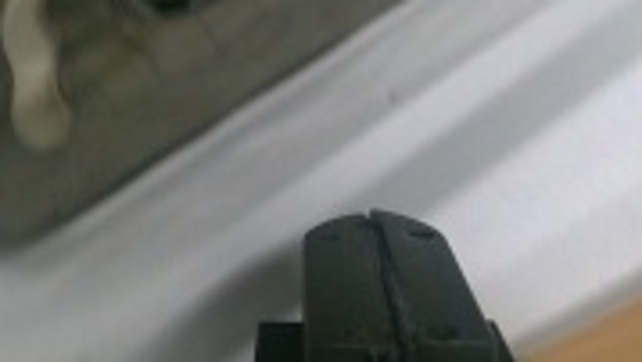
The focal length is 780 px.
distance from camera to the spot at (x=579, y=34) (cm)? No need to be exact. 13 cm
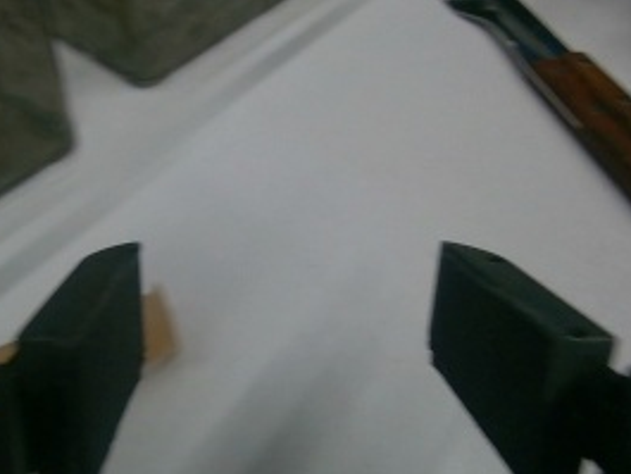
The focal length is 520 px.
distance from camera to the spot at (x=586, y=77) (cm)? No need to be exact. 24 cm
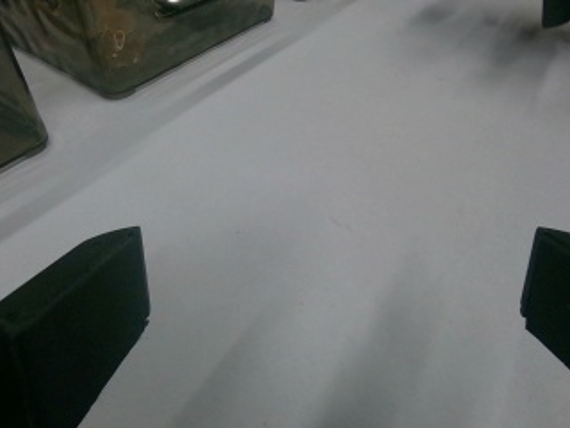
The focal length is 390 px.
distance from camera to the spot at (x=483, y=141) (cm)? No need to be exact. 22 cm
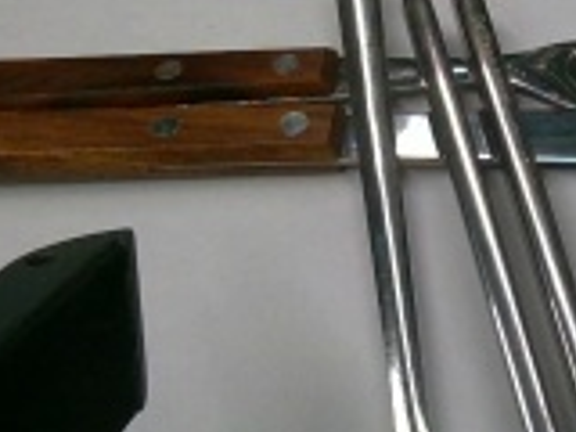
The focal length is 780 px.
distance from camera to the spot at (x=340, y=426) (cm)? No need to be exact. 13 cm
